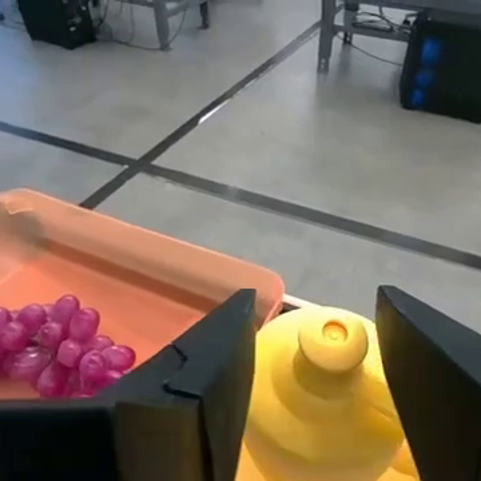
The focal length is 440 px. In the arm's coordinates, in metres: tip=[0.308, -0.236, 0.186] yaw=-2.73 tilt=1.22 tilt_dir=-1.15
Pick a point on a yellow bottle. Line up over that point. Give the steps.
Yellow bottle: at (325, 388)
Going straight down, the gripper lands at: (326, 310)
Error right in the image ≈ -0.001 m
Error up in the image ≈ -0.018 m
Image right, in the arm's axes = (cos(yaw), sin(yaw)) = (cos(-2.73), sin(-2.73)) = (-0.916, -0.400)
Image up, in the arm's axes = (-sin(yaw), cos(yaw)) = (0.400, -0.916)
Move = error right × image right + error up × image up = -0.001 × (-0.916, -0.400) + (-0.018) × (0.400, -0.916) = (-0.006, 0.017) m
Goal = tip + move = (0.308, -0.236) + (-0.006, 0.017) = (0.302, -0.219) m
Distance to move = √((-0.006)² + 0.017²) = 0.018 m
Lined up before moving (within 0.02 m)? 0.018 < 0.02, so yes
